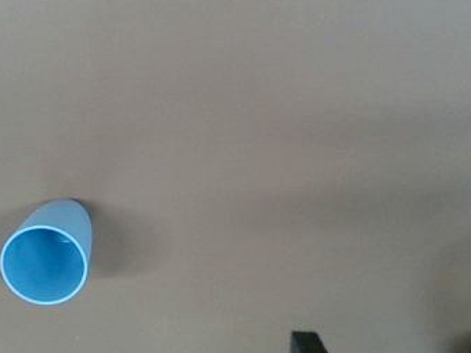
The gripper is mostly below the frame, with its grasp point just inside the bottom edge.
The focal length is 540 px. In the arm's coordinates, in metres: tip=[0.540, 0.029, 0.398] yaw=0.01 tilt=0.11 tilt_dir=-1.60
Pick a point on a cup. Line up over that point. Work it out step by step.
Cup: pixel (45, 258)
Where the gripper would land: (159, 120)
Gap right in the picture ≈ -0.118 m
Gap up in the picture ≈ -0.132 m
Picture right, in the arm's axes = (cos(yaw), sin(yaw)) = (cos(0.01), sin(0.01)) = (1.000, 0.010)
Picture up, in the arm's axes = (-sin(yaw), cos(yaw)) = (-0.010, 1.000)
Move = gap right × picture right + gap up × picture up = -0.118 × (1.000, 0.010) + (-0.132) × (-0.010, 1.000) = (-0.117, -0.133) m
New position = tip + move = (0.540, 0.029) + (-0.117, -0.133) = (0.423, -0.104) m
Distance to move = √((-0.117)² + (-0.133)²) = 0.177 m
Lined up before the move (within 0.02 m)? 0.177 ≥ 0.02, so no
